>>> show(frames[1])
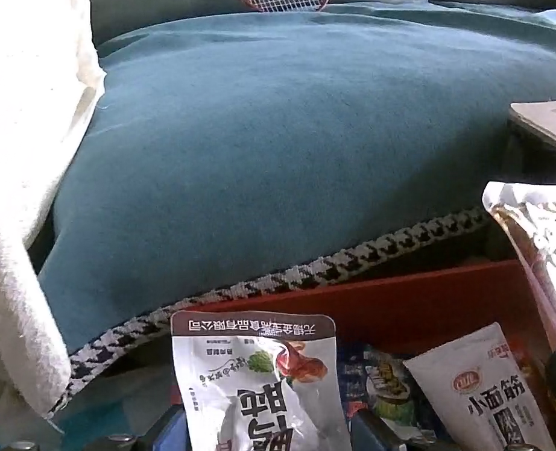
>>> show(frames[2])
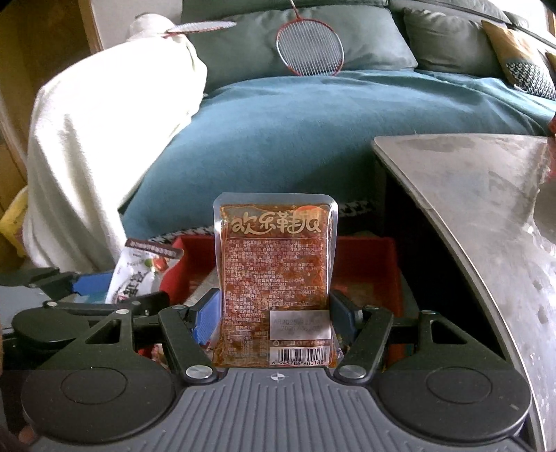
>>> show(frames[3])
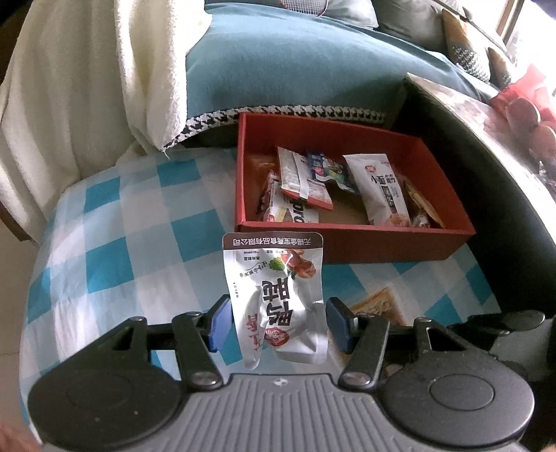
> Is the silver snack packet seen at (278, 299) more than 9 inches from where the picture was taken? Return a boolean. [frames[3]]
False
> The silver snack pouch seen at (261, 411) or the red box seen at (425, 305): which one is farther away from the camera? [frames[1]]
The red box.
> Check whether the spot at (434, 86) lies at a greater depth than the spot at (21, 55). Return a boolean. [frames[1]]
True
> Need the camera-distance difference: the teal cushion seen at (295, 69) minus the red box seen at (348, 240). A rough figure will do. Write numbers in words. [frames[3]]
Two inches.
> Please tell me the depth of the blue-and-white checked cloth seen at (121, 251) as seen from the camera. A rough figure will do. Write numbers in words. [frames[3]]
Ten inches.
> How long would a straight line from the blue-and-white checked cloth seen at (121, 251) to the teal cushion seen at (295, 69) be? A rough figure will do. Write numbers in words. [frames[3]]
Twelve inches.
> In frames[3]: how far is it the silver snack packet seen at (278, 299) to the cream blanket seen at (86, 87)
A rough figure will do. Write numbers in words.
Twelve inches.
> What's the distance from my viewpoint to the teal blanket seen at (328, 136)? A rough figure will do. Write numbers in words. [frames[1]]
Twelve inches.
